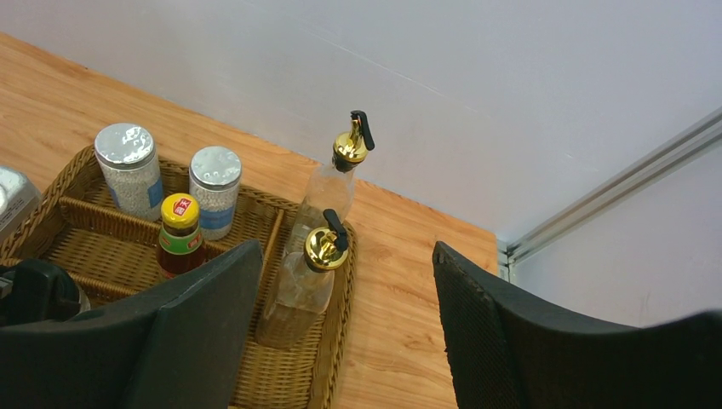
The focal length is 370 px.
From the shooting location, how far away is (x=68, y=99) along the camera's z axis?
1.895 ft

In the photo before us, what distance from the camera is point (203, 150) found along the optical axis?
0.430 metres

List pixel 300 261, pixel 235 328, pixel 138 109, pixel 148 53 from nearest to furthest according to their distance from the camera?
pixel 235 328
pixel 300 261
pixel 148 53
pixel 138 109

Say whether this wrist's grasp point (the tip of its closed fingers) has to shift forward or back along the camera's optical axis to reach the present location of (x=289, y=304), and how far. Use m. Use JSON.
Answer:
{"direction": "forward", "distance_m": 0.194}

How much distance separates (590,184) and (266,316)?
1.862ft

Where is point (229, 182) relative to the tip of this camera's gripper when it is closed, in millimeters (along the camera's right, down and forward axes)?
(-142, -42, 273)

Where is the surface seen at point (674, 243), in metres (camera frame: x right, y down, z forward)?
(0.435, 0.057, 0.497)

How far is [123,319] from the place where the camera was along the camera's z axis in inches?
2.73

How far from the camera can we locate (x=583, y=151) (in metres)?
0.573

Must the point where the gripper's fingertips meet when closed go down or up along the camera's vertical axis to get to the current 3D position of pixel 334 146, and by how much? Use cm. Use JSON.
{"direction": "up", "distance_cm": 7.4}

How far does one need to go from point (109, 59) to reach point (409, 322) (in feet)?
2.146

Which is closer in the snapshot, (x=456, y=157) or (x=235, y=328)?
(x=235, y=328)

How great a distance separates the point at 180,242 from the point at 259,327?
150 mm

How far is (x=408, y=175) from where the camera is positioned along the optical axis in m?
0.686

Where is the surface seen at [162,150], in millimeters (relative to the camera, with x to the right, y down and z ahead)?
(-317, -84, 590)

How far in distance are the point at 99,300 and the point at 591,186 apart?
2.439ft

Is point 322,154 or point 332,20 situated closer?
point 332,20

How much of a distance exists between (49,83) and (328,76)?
0.449m

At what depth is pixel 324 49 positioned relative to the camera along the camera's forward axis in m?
0.521

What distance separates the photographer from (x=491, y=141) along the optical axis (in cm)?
59.3

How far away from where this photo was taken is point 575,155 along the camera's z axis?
1.912 ft

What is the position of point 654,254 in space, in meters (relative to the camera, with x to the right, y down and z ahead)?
(0.424, 0.075, 0.517)

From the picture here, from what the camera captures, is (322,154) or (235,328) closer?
(235,328)

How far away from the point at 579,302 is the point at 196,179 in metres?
0.616

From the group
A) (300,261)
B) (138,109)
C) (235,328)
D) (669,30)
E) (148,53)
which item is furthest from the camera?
(138,109)

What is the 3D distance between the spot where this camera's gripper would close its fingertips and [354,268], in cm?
39.1

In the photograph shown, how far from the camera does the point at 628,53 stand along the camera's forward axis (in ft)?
1.472
